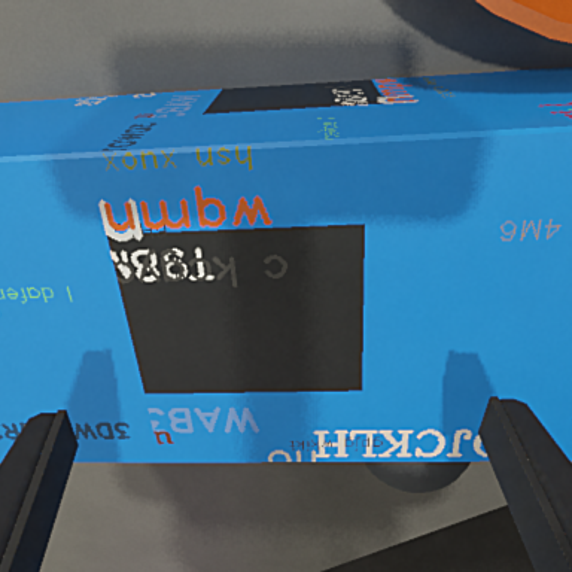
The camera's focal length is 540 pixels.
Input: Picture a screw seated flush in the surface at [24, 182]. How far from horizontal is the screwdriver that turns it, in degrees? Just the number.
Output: 90
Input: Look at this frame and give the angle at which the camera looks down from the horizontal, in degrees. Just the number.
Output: 60
